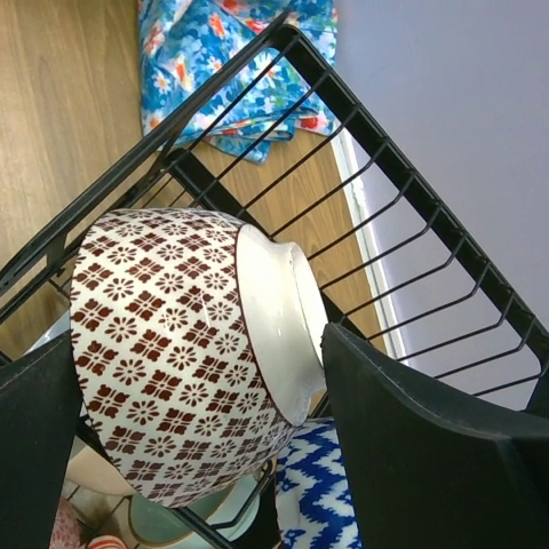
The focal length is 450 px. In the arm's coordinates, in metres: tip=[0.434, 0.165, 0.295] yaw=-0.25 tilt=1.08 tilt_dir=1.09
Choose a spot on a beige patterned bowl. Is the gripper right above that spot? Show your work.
Beige patterned bowl: at (198, 317)
Where the gripper would land: (204, 336)
Error right in the picture ≈ -0.009 m
Error up in the picture ≈ 0.005 m
Picture right, in the arm's axes = (cos(yaw), sin(yaw)) = (cos(-0.25), sin(-0.25)) = (0.969, -0.247)
Picture up, in the arm's axes = (-sin(yaw), cos(yaw)) = (0.247, 0.969)
Move = error right · picture right + error up · picture up = -0.009 · (0.969, -0.247) + 0.005 · (0.247, 0.969) = (-0.007, 0.007) m
New position = tip + move = (0.434, 0.165) + (-0.007, 0.007) = (0.427, 0.172) m
Length of the move = √((-0.007)² + 0.007²) = 0.010 m
Lined up (within 0.02 m)? 0.010 < 0.02, so yes
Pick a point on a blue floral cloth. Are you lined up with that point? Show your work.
Blue floral cloth: at (190, 37)
Where the gripper would land: (204, 336)
Error right in the picture ≈ 0.074 m (measured parallel to the ground, though from here the point appears left of the landing spot)
Error up in the picture ≈ 0.300 m
Picture right, in the arm's axes = (cos(yaw), sin(yaw)) = (cos(-0.25), sin(-0.25)) = (0.969, -0.247)
Picture up, in the arm's axes = (-sin(yaw), cos(yaw)) = (0.247, 0.969)
Move = error right · picture right + error up · picture up = 0.074 · (0.969, -0.247) + 0.300 · (0.247, 0.969) = (0.146, 0.272) m
New position = tip + move = (0.434, 0.165) + (0.146, 0.272) = (0.580, 0.437) m
Length of the move = √(0.146² + 0.272²) = 0.309 m
Lined up (within 0.02 m)? 0.309 ≥ 0.02, so no
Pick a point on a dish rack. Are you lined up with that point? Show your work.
Dish rack: at (177, 176)
Where the gripper would land: (204, 336)
Error right in the picture ≈ 0.060 m (measured parallel to the ground, though from here the point appears left of the landing spot)
Error up in the picture ≈ 0.148 m
Picture right, in the arm's axes = (cos(yaw), sin(yaw)) = (cos(-0.25), sin(-0.25)) = (0.969, -0.247)
Picture up, in the arm's axes = (-sin(yaw), cos(yaw)) = (0.247, 0.969)
Move = error right · picture right + error up · picture up = 0.060 · (0.969, -0.247) + 0.148 · (0.247, 0.969) = (0.095, 0.129) m
New position = tip + move = (0.434, 0.165) + (0.095, 0.129) = (0.529, 0.294) m
Length of the move = √(0.095² + 0.129²) = 0.160 m
Lined up (within 0.02 m)? 0.160 ≥ 0.02, so no
